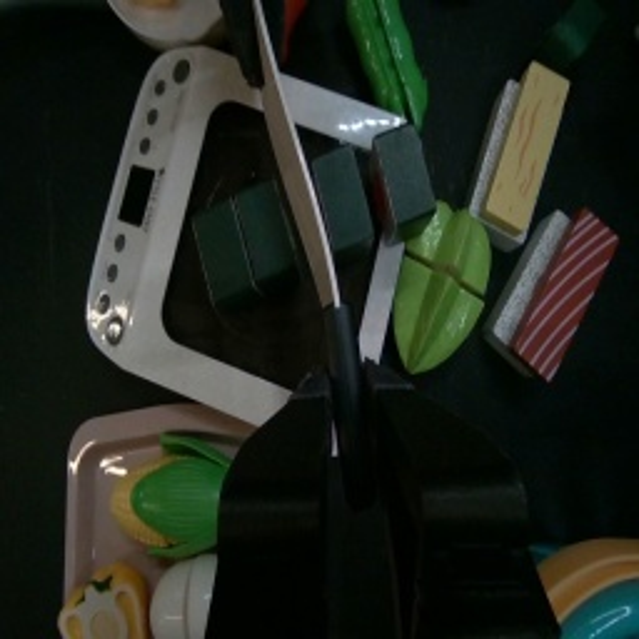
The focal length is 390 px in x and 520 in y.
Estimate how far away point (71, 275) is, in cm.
26.8
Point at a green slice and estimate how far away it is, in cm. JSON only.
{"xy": [445, 280], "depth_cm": 23.3}
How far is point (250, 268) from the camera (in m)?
0.197
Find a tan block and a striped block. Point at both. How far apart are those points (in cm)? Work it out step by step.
Tan block: pixel (520, 138), depth: about 24.8 cm
Striped block: pixel (570, 275), depth: about 24.0 cm
Difference across the image: about 7.1 cm
Depth difference = 24.8 - 24.0 = 0.8 cm
Distance = sqrt(difference across the image^2 + depth difference^2) = sqrt(7.1^2 + 0.8^2) = 7.1 cm
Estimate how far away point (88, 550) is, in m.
0.254
